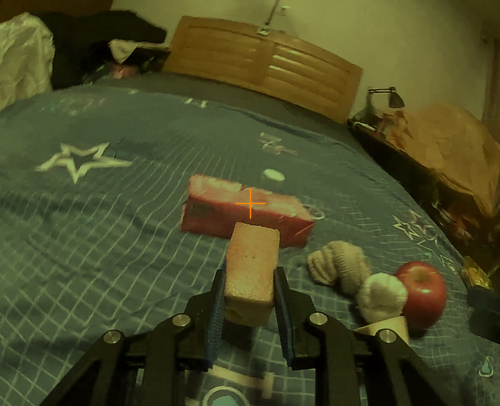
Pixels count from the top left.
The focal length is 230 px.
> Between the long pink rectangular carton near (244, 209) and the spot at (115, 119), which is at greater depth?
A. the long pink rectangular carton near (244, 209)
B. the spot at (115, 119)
B
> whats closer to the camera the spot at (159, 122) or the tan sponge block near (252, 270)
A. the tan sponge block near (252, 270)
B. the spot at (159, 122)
A
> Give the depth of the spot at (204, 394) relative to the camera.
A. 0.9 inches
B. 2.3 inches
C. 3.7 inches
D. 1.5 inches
C
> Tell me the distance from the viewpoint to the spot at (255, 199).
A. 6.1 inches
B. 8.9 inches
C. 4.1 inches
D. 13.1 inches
B
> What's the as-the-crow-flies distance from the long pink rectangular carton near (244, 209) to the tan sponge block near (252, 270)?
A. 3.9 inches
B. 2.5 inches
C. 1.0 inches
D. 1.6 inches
A
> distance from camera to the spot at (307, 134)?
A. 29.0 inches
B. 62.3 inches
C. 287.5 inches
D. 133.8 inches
A
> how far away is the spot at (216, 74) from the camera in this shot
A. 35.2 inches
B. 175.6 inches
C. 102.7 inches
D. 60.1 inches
D
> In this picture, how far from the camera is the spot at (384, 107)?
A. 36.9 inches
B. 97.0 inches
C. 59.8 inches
C
